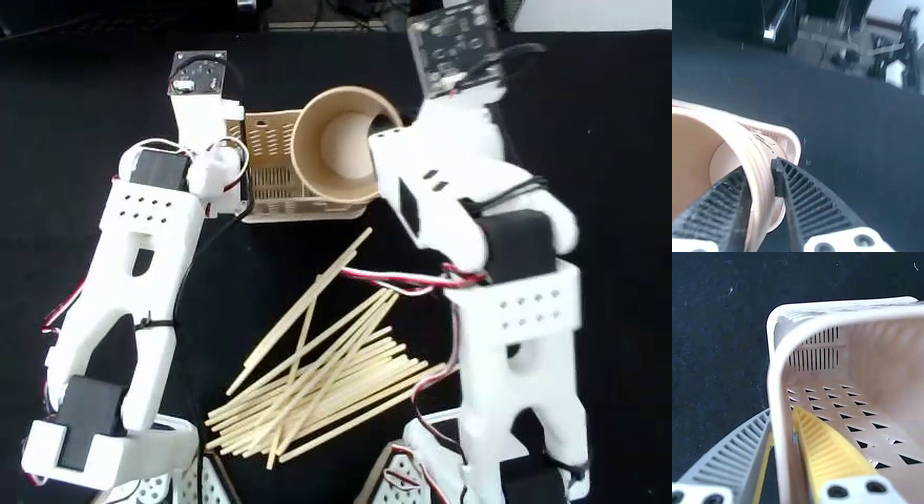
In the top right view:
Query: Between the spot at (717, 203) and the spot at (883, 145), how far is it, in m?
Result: They're about 0.335 m apart.
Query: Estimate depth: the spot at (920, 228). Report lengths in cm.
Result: About 33.9 cm from the camera.
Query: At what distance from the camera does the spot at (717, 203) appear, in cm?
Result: Roughly 9.2 cm.
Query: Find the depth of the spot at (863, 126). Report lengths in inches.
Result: The spot at (863, 126) sits about 15.7 in away.
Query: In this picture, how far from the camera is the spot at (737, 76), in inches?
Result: Approximately 16.2 in.
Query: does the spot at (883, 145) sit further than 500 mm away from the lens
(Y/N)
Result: N
